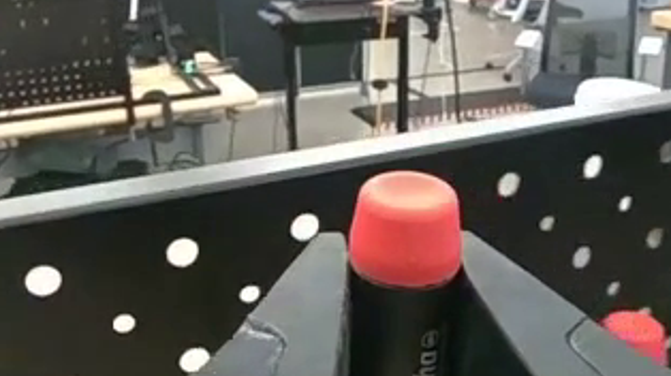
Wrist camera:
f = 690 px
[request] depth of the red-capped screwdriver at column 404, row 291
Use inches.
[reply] Approximately 3.6 in.
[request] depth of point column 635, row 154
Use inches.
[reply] Approximately 6.9 in.
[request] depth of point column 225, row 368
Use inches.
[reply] Approximately 2.6 in.
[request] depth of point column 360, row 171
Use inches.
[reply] Approximately 5.7 in.
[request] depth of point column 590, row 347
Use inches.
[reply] Approximately 2.8 in.
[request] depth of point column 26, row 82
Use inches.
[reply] Approximately 81.6 in.
